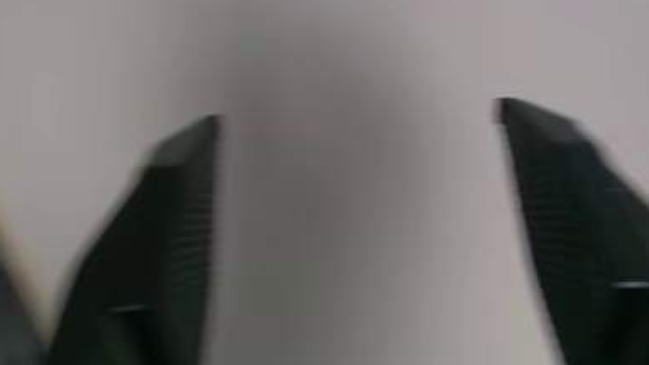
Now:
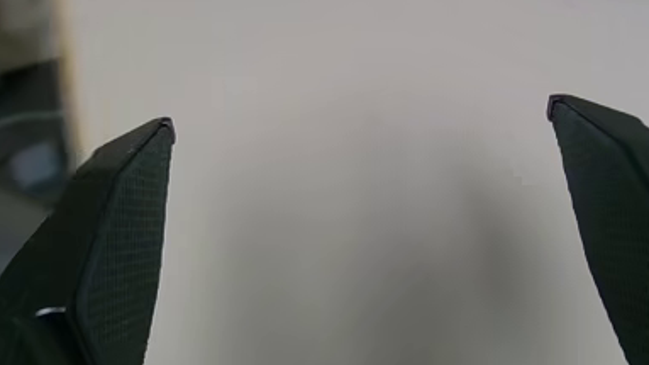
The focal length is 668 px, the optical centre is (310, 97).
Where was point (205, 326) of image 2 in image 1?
hidden
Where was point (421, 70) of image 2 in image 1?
out of view
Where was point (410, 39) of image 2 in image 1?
out of view
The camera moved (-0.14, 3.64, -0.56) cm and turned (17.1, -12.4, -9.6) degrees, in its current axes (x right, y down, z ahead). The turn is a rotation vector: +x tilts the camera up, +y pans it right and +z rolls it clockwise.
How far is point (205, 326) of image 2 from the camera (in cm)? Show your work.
Match in image 1: hidden, so can't triangulate
Depth by eye ≈ 19.9 cm
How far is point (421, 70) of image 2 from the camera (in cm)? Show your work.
Match in image 1: out of view, so can't triangulate
Depth by eye ≈ 26.8 cm
